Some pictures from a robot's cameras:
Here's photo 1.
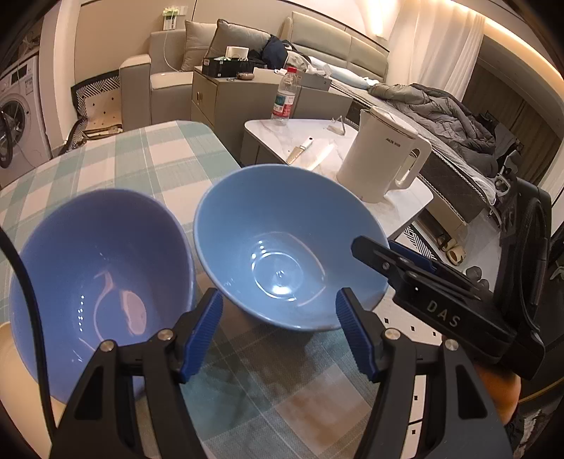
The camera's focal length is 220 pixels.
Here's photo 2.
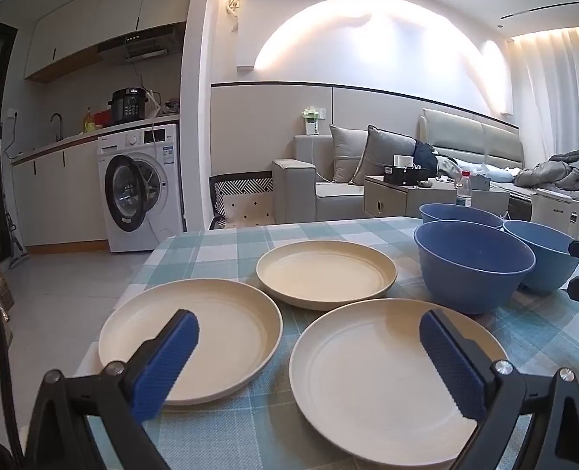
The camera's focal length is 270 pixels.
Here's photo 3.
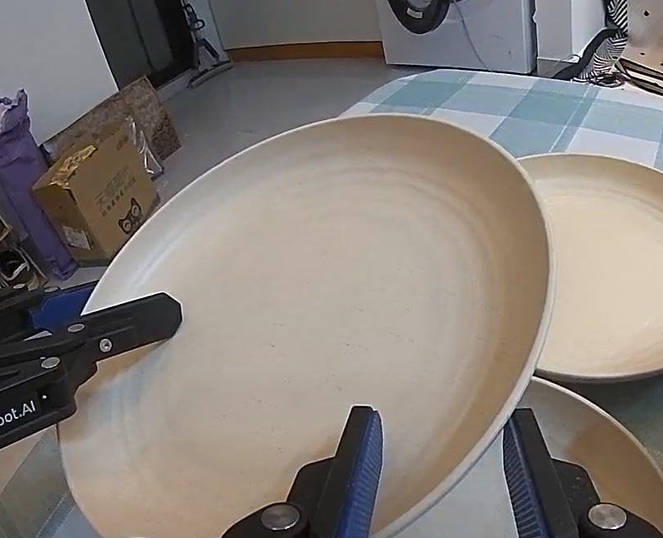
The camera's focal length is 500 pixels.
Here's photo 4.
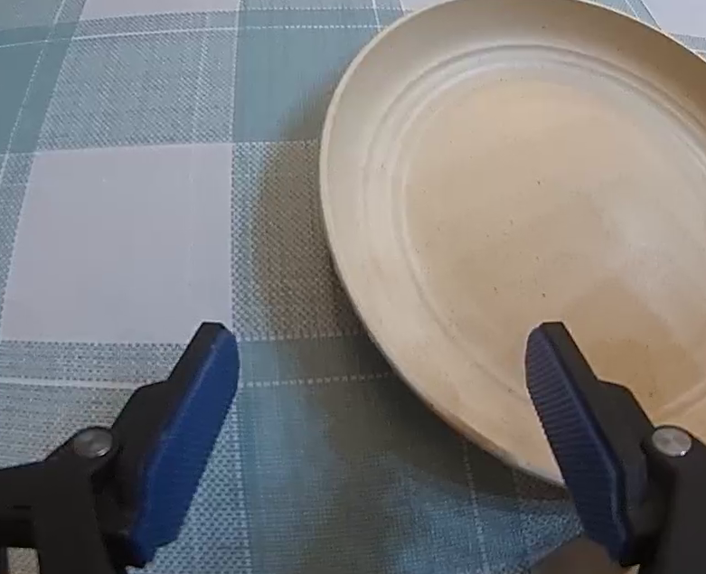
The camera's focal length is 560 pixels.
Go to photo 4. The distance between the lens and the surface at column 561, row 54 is 208 millimeters.
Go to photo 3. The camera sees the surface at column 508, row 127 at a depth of 436 millimeters.
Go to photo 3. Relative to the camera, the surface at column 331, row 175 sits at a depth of 227 millimeters.
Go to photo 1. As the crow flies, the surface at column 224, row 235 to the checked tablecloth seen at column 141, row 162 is 257 millimeters.
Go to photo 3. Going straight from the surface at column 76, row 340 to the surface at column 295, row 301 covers 86 millimeters.
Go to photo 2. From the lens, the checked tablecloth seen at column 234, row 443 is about 147 millimeters away.
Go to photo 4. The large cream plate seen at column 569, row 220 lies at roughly 184 millimeters from the camera.
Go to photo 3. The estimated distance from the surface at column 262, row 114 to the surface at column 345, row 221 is 1834 millimeters.
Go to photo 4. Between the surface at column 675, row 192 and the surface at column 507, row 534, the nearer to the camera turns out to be the surface at column 507, row 534.
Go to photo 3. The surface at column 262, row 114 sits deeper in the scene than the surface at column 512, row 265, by 1767 millimeters.
